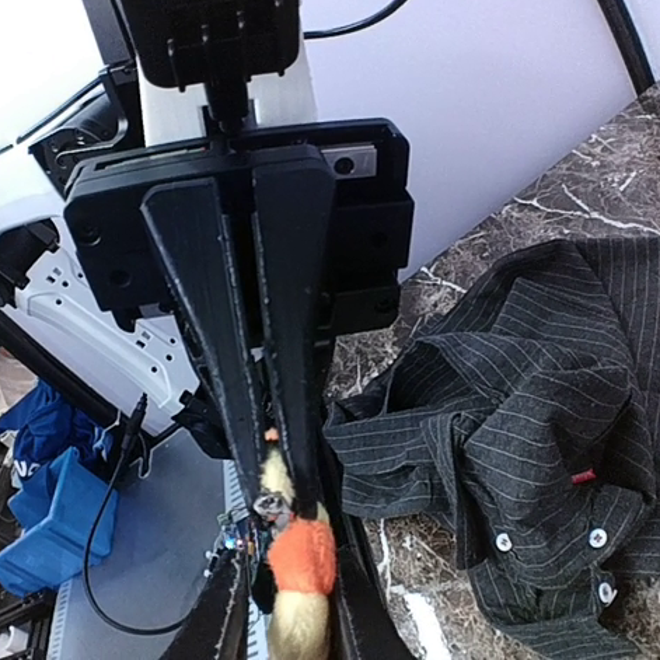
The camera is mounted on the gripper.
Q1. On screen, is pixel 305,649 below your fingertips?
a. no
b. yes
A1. b. yes

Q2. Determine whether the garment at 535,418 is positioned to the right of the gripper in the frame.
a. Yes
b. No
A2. a. Yes

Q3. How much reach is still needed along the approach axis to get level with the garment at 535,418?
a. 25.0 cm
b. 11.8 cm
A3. b. 11.8 cm

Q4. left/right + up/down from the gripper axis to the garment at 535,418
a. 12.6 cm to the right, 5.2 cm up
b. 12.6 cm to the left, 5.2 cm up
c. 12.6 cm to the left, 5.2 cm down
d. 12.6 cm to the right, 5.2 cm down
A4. d. 12.6 cm to the right, 5.2 cm down

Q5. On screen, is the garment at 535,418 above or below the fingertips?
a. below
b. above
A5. b. above

